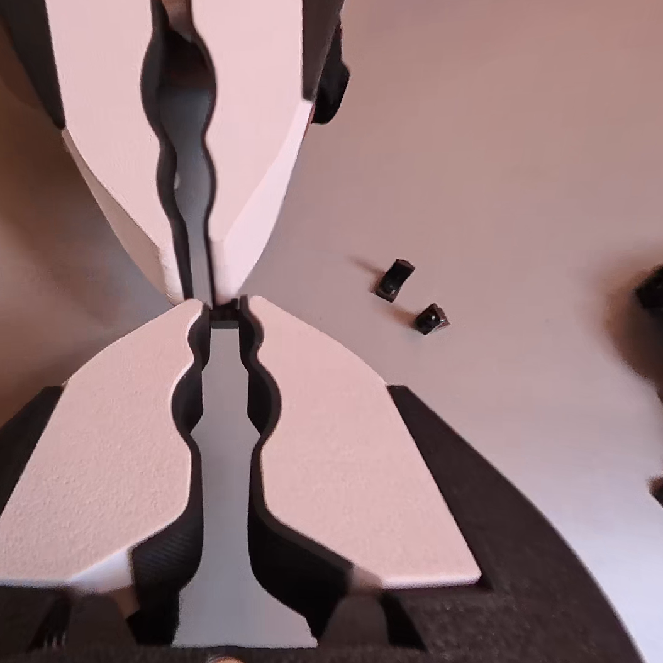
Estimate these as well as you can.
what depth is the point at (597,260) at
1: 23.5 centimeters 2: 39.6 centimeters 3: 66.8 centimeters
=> 1
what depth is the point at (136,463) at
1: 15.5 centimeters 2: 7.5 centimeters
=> 2
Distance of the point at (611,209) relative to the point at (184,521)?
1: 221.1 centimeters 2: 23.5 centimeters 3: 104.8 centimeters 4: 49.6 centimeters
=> 2
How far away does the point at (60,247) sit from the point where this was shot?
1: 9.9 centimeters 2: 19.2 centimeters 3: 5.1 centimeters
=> 2
